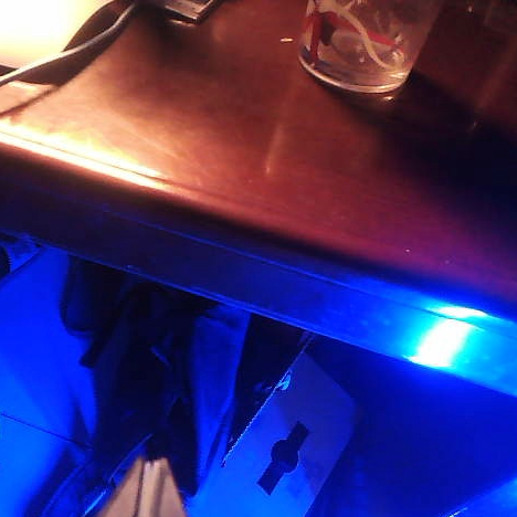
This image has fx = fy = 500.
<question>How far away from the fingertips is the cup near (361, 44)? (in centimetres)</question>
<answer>approximately 27.9 centimetres</answer>
